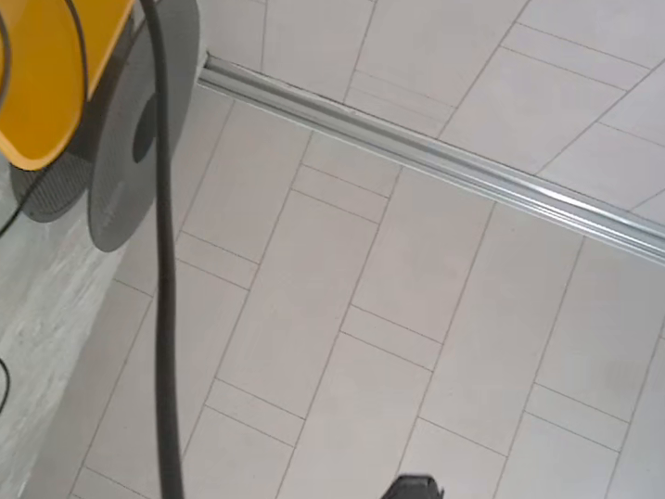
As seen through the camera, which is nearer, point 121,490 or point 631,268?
point 121,490

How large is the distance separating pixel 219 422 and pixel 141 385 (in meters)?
0.117

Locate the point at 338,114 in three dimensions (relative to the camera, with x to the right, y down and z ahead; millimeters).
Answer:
(-2, -173, 917)

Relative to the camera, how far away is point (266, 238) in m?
0.885

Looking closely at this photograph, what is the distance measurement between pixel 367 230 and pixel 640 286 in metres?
0.356

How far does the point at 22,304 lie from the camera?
0.509 metres

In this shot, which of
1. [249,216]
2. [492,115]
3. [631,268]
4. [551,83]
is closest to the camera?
[551,83]

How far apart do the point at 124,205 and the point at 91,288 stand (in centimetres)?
24.1

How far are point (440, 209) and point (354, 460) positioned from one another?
13.51 inches

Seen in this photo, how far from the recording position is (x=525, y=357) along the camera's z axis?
2.960ft

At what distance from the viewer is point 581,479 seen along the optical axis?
2.882ft

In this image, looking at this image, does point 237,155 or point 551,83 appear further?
point 237,155

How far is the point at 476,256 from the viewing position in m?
0.923

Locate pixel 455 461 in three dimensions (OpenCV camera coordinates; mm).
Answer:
(150, 262, 858)

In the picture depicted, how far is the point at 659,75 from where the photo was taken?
27.51 inches

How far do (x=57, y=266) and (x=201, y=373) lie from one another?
316mm

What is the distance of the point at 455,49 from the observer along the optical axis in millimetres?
750

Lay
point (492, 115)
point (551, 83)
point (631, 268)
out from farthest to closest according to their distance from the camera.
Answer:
1. point (631, 268)
2. point (492, 115)
3. point (551, 83)

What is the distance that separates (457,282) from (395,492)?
0.656 metres

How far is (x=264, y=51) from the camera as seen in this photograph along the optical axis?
85.9 centimetres

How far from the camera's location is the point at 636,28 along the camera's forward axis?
2.148ft

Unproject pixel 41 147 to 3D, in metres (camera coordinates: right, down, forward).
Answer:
(-0.164, -0.054, 0.326)
